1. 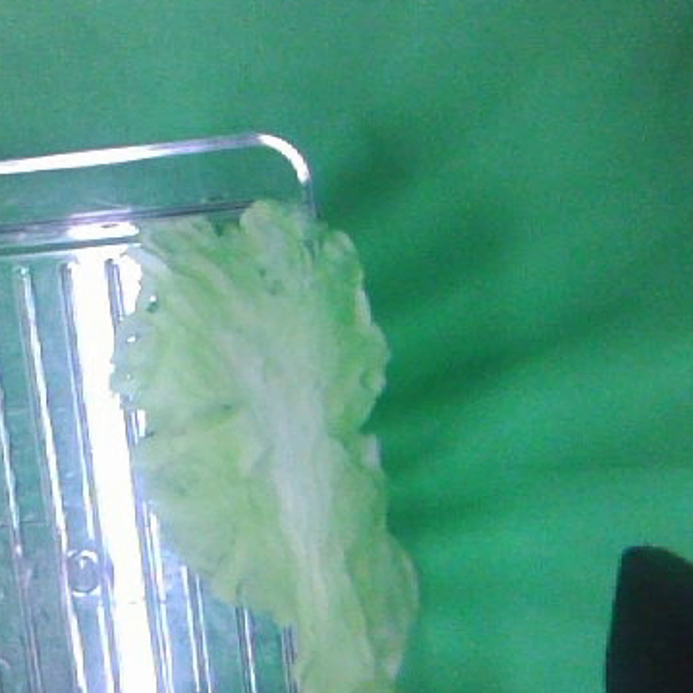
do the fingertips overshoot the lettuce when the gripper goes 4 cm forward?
No
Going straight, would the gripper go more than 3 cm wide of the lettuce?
No
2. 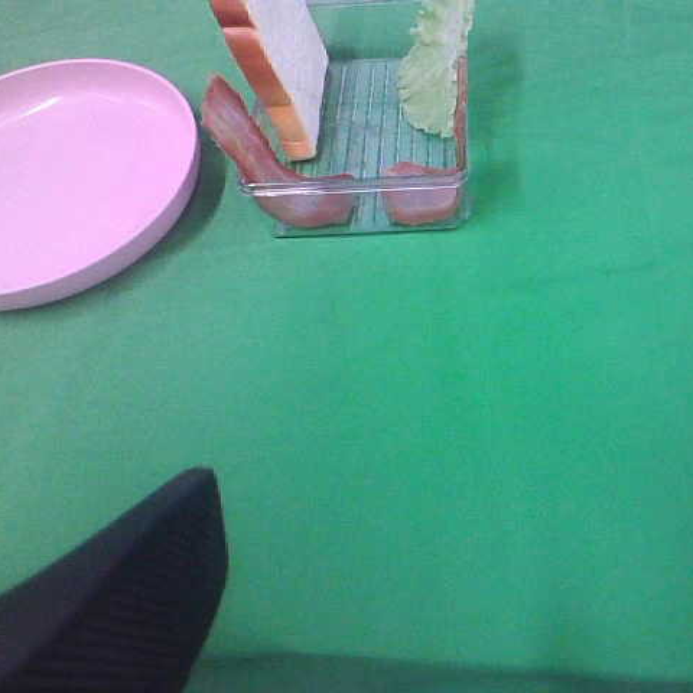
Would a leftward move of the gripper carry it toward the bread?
Yes
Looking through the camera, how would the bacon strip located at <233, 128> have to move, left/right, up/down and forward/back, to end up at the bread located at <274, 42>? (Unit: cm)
Right 1.7 cm / up 5.6 cm / forward 2.4 cm
